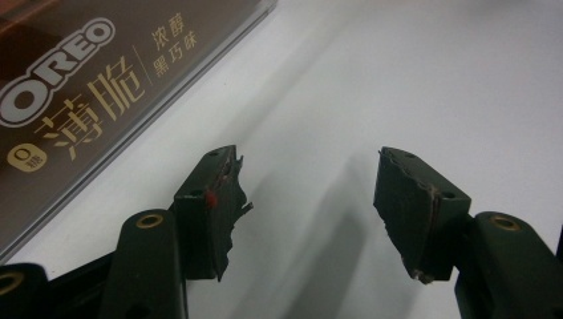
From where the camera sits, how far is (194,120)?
0.134 meters

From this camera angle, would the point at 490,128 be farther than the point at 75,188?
Yes

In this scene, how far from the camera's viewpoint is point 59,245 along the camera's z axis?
0.106m

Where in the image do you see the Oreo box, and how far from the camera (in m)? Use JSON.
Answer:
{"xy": [81, 100], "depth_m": 0.093}

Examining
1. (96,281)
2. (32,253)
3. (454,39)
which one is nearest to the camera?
(96,281)

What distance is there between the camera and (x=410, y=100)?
14.7cm

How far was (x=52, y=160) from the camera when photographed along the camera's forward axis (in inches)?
3.75

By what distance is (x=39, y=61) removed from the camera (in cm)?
7.8

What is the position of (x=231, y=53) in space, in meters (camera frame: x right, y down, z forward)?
(-0.026, -0.056, 0.153)

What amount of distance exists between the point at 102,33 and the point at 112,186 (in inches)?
2.33

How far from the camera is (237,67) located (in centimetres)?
14.9

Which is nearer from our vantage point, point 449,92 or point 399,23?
point 449,92

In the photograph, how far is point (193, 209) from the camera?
68 millimetres

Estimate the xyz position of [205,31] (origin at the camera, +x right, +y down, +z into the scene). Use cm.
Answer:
(-3.5, -5.8, 13.0)

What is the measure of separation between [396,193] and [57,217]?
123mm

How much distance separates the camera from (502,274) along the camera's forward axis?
51mm

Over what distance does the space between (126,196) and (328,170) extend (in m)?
0.084

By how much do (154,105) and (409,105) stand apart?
0.122 metres
